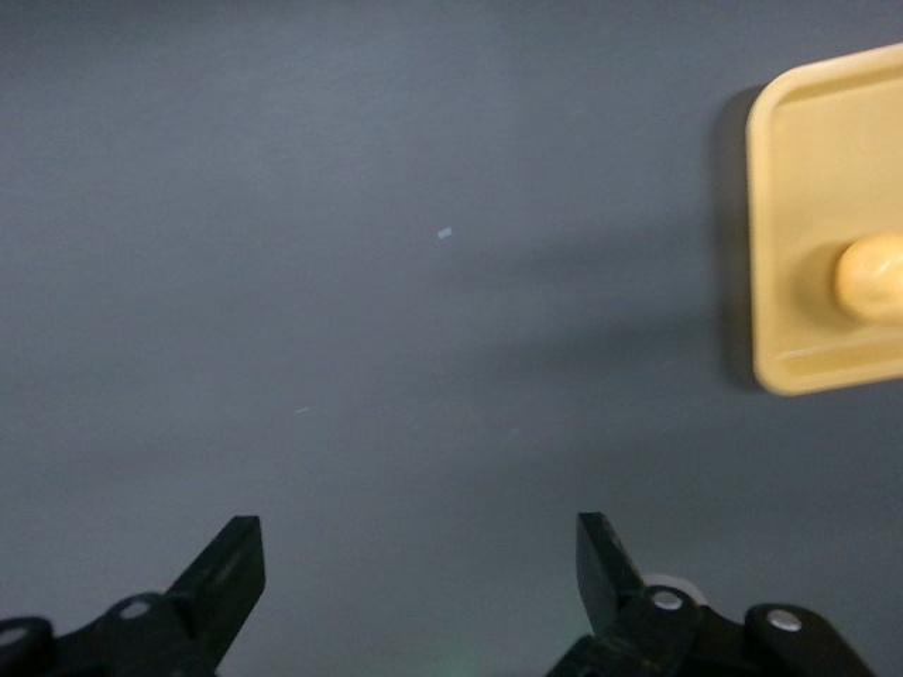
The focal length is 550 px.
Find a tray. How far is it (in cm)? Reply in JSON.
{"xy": [819, 157], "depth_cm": 43.5}
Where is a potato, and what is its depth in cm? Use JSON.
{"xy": [871, 277], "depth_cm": 42.1}
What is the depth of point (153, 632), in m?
0.10
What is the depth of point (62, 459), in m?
0.55
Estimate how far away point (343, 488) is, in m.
0.55
